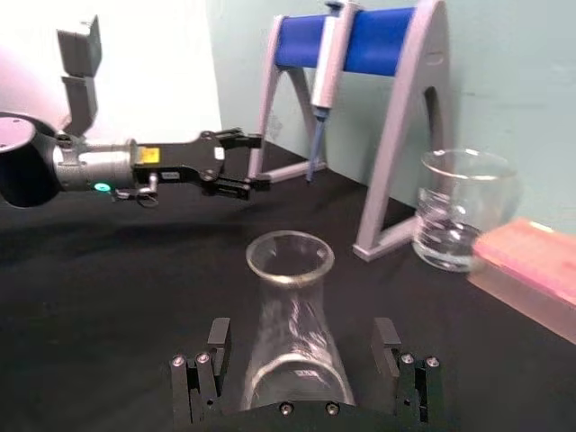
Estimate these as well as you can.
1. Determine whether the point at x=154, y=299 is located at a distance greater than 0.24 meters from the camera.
Yes.
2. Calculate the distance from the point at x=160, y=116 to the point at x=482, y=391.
Around 1.022 meters.
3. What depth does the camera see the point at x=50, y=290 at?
About 0.402 meters from the camera.
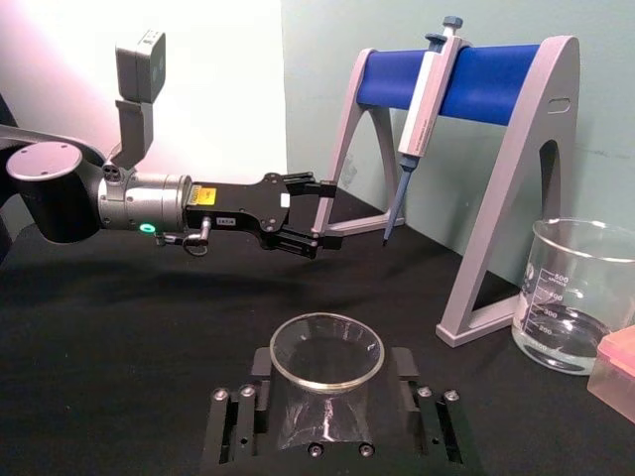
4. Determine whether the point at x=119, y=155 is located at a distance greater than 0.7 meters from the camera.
No.
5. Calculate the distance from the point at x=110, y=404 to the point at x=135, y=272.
Around 0.231 meters.
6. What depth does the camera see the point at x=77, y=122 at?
About 0.907 meters from the camera.
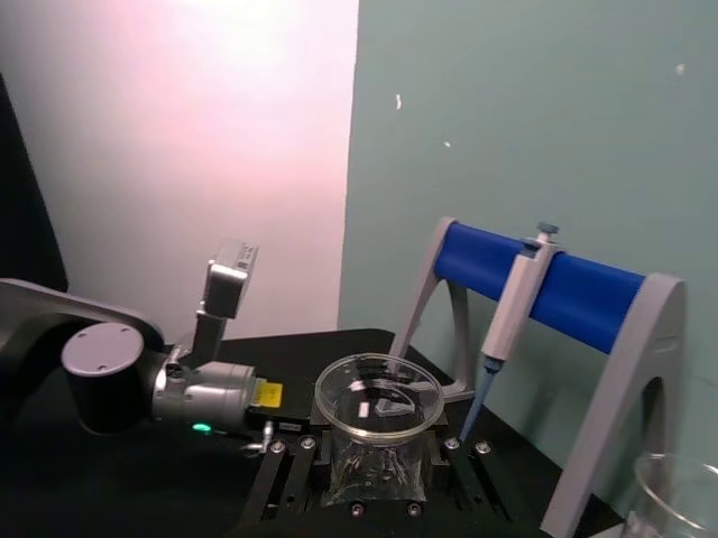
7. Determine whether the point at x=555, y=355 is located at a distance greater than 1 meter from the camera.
No.
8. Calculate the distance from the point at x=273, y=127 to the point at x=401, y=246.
Around 0.403 meters.
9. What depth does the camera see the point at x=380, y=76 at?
About 0.903 meters from the camera.
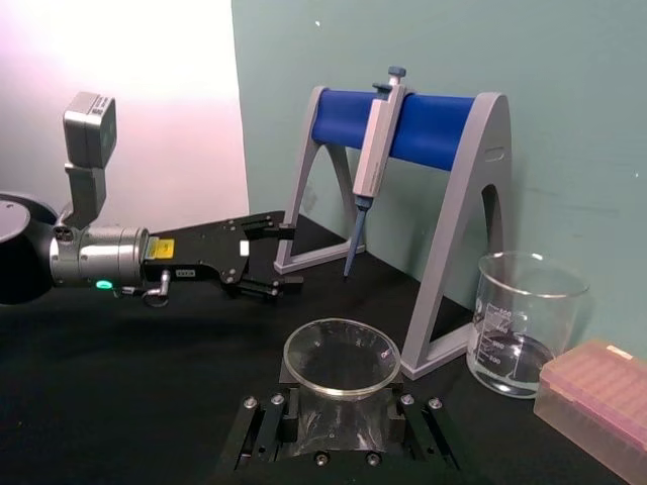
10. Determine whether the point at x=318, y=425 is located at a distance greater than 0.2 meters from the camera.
No.
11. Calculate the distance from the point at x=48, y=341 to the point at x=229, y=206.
Around 0.706 meters.
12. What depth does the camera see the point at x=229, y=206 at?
About 1.132 meters from the camera.
